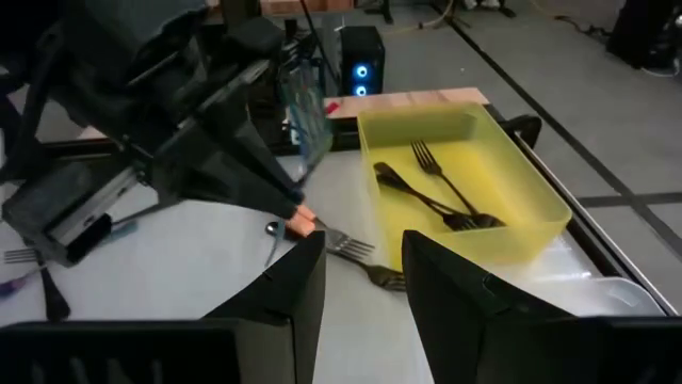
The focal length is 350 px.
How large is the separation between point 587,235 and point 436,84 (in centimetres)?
253.7

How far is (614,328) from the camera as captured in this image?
0.04 m

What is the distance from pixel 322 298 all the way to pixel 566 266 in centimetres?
37.8

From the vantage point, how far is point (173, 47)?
17.9 cm

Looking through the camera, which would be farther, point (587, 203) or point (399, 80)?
point (399, 80)

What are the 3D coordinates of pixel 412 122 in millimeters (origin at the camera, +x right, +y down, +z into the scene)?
(114, -105, 538)

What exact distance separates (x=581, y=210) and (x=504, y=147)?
0.393ft

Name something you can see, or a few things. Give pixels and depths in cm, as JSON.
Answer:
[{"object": "yellow bin", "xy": [501, 160], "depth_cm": 48.0}]

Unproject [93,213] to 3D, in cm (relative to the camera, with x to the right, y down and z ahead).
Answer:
(-11.7, 1.1, 16.3)

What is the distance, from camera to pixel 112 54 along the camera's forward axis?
0.16 meters

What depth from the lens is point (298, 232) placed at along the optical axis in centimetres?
41.8

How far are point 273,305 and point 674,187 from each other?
92.04 inches

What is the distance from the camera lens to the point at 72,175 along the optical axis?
0.15 m

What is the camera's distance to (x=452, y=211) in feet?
1.44

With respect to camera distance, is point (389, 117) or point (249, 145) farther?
point (389, 117)

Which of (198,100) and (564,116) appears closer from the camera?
(198,100)

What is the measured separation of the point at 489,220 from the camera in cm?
41.8

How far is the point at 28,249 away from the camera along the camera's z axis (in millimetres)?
428
